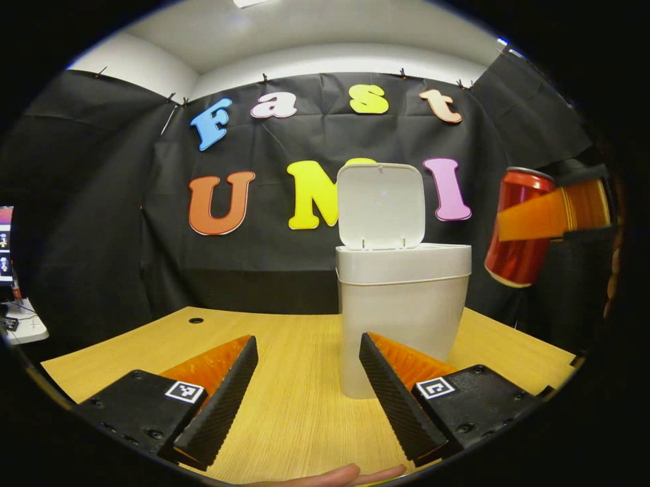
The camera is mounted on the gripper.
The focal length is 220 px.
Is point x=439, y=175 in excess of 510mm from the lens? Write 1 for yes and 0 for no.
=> 1
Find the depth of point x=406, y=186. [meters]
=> Estimated at 0.427m.
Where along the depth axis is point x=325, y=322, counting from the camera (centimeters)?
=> Looks like 61.8cm.
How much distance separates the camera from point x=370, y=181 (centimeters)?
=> 42.6cm.
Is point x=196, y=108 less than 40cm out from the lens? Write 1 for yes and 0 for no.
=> 0
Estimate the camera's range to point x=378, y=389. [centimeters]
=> It's roughly 9.7cm from the lens.
